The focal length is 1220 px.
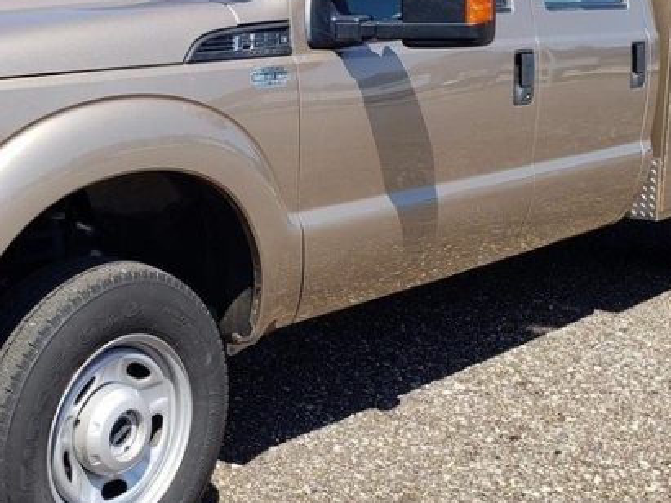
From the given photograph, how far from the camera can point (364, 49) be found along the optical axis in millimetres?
3740

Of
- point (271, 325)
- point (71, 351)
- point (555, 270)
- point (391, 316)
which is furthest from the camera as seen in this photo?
point (555, 270)

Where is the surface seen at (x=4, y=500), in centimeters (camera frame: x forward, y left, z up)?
(280, 77, -58)

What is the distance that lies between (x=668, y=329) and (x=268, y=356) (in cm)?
194

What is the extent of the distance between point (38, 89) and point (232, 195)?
2.35ft

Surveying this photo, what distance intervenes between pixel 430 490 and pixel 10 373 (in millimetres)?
1583

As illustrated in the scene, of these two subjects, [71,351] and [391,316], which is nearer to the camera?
[71,351]

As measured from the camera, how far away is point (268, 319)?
3612 mm

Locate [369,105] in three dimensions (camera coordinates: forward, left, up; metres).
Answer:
(3.76, -0.10, 0.45)

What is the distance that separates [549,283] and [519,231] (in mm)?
1943

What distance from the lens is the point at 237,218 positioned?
11.3ft

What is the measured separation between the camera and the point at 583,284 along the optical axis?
661 cm

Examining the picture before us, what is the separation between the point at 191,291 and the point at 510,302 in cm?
313

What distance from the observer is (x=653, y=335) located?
18.8ft

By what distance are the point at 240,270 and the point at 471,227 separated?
1.11m

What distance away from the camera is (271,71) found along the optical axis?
3.42 metres

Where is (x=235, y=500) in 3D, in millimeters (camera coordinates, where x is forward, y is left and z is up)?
(3720, 304, -752)

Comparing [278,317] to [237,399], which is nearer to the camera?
[278,317]

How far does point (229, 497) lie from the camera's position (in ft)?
12.3

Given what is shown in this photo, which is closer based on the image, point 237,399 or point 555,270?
point 237,399

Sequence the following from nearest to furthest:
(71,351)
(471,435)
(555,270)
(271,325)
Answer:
(71,351), (271,325), (471,435), (555,270)

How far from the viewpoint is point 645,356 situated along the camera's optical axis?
5.41m

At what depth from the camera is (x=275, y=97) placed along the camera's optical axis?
343 cm
